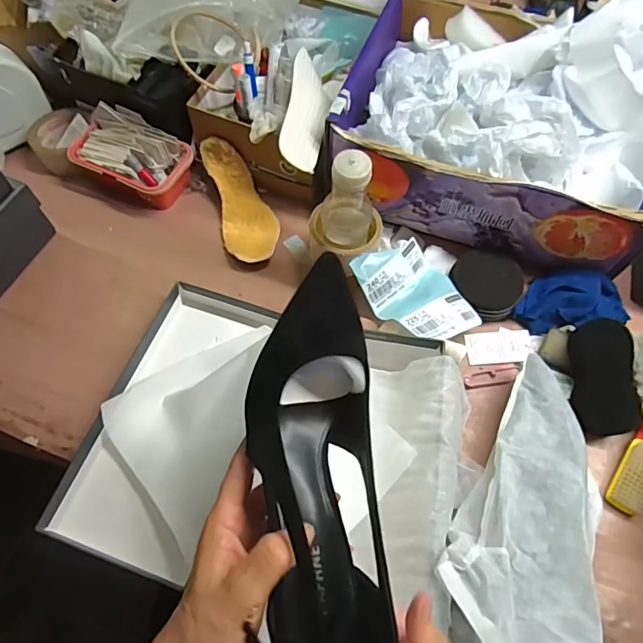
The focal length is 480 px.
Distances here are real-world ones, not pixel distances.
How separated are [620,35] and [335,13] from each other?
401 mm

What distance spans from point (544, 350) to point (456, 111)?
31.9cm

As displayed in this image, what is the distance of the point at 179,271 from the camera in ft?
2.095

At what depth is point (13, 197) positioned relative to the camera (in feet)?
1.920

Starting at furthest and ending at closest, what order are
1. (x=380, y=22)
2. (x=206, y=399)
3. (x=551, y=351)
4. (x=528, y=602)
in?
(x=380, y=22), (x=551, y=351), (x=206, y=399), (x=528, y=602)

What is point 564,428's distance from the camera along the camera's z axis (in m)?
0.475

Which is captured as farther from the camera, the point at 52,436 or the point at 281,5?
the point at 281,5

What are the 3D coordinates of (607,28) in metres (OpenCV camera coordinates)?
(0.330, -0.338, 0.551)

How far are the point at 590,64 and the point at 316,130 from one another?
337 mm

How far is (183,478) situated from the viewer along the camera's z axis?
501 mm

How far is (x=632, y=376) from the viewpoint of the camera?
53.2 cm

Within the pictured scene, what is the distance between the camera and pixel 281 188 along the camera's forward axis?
69.0 cm

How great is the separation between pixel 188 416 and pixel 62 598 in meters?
0.868

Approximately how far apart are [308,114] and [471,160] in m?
0.209

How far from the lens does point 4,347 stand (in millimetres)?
588

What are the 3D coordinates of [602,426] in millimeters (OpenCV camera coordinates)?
(322, 121, 547)

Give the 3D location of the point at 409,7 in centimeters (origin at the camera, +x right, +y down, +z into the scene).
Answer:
(12.9, -45.9, 69.9)

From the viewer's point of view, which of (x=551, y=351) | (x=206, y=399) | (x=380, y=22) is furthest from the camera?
(x=380, y=22)

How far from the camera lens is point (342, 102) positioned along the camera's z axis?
577 mm

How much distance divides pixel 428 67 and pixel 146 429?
0.578 m

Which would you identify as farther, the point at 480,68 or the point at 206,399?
the point at 480,68

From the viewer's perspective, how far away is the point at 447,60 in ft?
2.139
